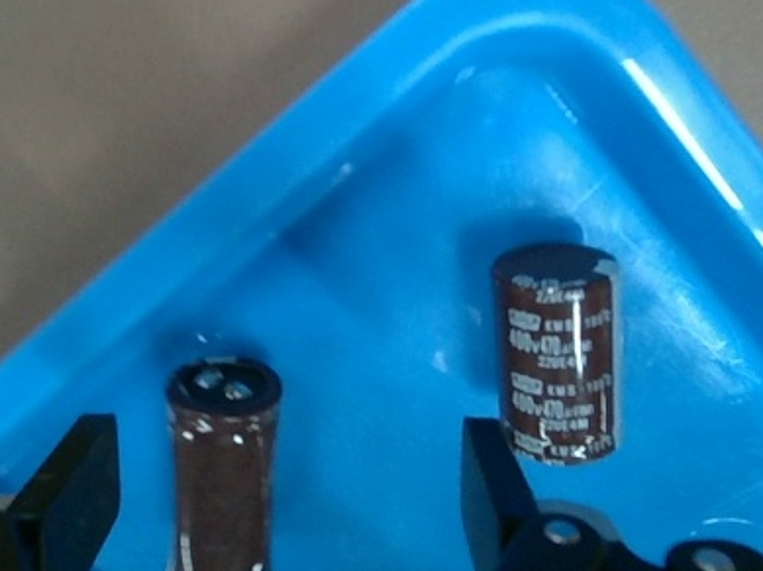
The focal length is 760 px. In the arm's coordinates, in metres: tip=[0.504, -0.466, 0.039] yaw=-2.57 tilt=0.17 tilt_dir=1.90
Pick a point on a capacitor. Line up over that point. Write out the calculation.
Capacitor: at (224, 481)
Going straight down, the gripper lands at: (303, 377)
Offset right in the picture ≈ -0.017 m
Offset up in the picture ≈ -0.014 m
Picture right, in the arm's axes = (cos(yaw), sin(yaw)) = (cos(-2.57), sin(-2.57)) = (-0.841, -0.541)
Picture up, in the arm's axes = (-sin(yaw), cos(yaw)) = (0.541, -0.841)
Move = offset right * picture right + offset up * picture up = -0.017 * (-0.841, -0.541) + (-0.014) * (0.541, -0.841) = (0.007, 0.021) m
Target = tip + move = (0.504, -0.466) + (0.007, 0.021) = (0.511, -0.445) m
Distance to move = sqrt(0.007^2 + 0.021^2) = 0.022 m
Lined up already (within 0.02 m)? 0.022 >= 0.02, so no
